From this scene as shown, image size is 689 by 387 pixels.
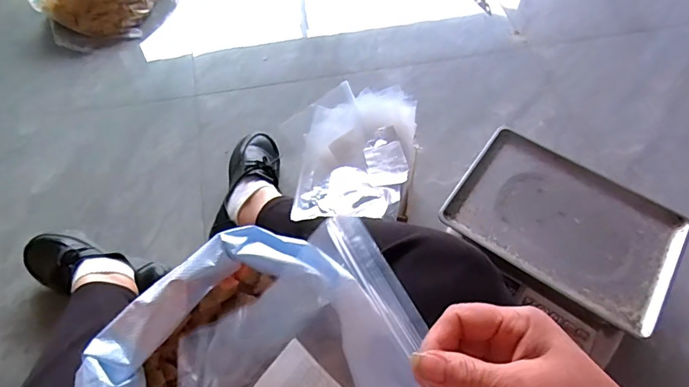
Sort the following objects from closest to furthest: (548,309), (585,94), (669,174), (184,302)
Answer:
(184,302) → (548,309) → (669,174) → (585,94)

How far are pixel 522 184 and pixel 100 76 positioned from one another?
94.9 cm

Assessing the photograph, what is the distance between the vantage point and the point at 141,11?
1.149 metres

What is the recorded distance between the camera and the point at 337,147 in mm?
727

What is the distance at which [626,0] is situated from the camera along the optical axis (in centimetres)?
117.7

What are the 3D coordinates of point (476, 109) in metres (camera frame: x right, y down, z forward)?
(0.296, -0.188, 1.034)

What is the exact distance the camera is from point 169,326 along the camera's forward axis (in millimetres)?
377

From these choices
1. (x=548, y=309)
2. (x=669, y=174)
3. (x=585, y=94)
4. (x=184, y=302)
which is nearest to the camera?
(x=184, y=302)

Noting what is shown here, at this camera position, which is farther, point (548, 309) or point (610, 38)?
point (610, 38)

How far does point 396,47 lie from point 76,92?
2.452ft

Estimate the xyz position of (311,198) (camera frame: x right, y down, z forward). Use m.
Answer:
(-0.048, 0.007, 0.670)

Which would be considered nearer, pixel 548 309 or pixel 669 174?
pixel 548 309

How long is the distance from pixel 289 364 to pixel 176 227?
623mm

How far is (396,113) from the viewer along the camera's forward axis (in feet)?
2.442

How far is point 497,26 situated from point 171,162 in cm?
86.8

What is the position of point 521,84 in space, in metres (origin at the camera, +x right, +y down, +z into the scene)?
(0.419, -0.258, 1.085)

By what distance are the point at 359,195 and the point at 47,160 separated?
0.680 metres

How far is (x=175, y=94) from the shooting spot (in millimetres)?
1029

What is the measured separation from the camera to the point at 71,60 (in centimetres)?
109.0

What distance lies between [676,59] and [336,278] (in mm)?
1249

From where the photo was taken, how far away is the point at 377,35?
1.154m

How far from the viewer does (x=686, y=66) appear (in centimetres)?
115.8

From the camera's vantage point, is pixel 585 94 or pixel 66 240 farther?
pixel 585 94
